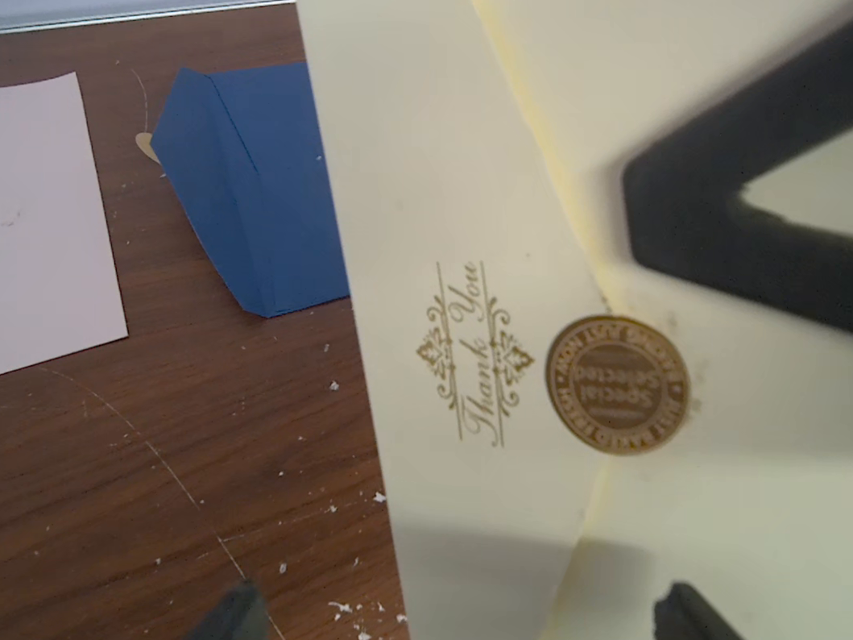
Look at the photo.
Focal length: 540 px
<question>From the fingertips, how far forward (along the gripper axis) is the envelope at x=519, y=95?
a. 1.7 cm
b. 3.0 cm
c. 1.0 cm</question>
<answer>b</answer>
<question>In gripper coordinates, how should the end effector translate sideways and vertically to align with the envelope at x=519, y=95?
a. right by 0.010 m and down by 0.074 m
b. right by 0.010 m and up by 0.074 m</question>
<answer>b</answer>
